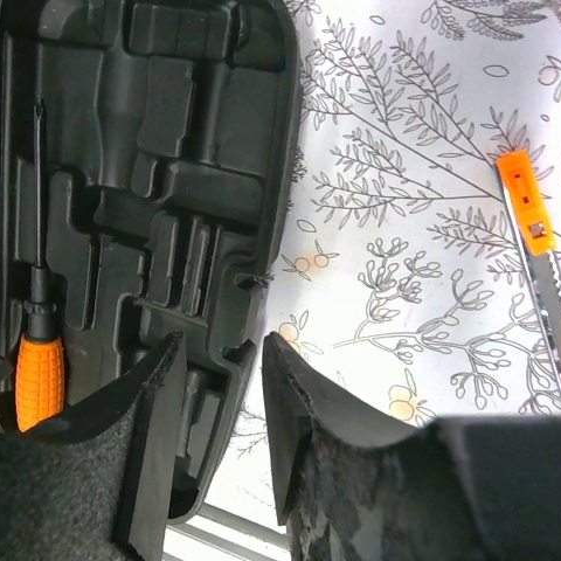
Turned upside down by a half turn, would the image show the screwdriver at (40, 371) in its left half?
no
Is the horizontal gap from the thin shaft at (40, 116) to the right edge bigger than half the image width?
yes
